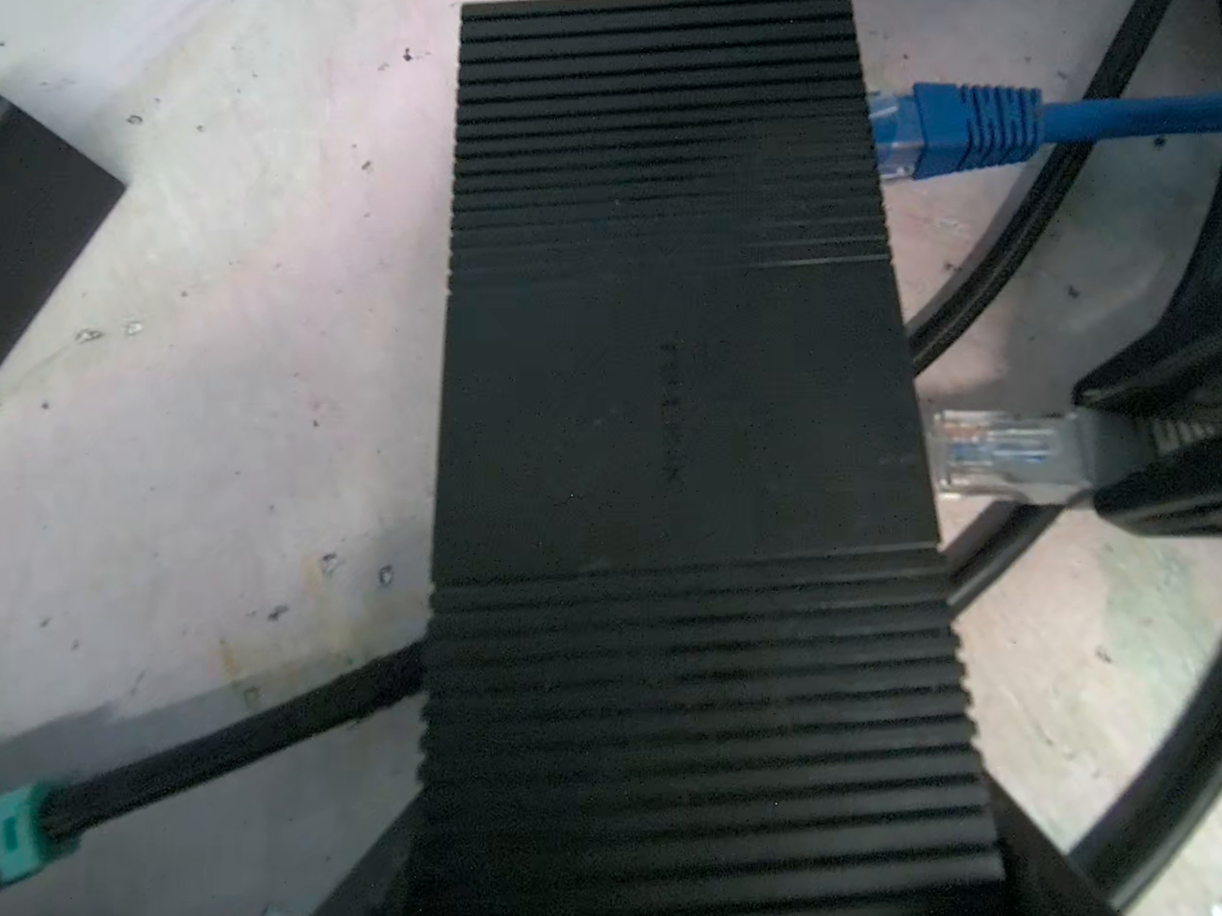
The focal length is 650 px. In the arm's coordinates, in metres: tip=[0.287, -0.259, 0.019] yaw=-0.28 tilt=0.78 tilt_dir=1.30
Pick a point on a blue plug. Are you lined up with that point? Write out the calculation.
Blue plug: pixel (958, 129)
Spot straight below the gripper: (699, 792)
Error right in the image ~ 0.041 m
Error up in the image ~ 0.090 m
Image right, in the arm's axes = (cos(yaw), sin(yaw)) = (cos(-0.28), sin(-0.28)) = (0.961, -0.276)
Image up, in the arm's axes = (-sin(yaw), cos(yaw)) = (0.276, 0.961)
Move = error right * image right + error up * image up = 0.041 * (0.961, -0.276) + 0.090 * (0.276, 0.961) = (0.064, 0.075) m
Target = tip + move = (0.287, -0.259) + (0.064, 0.075) = (0.351, -0.184) m
Distance to move = sqrt(0.064**2 + 0.075**2) = 0.099 m
Lined up (within 0.02 m)? 0.099 >= 0.02, so no
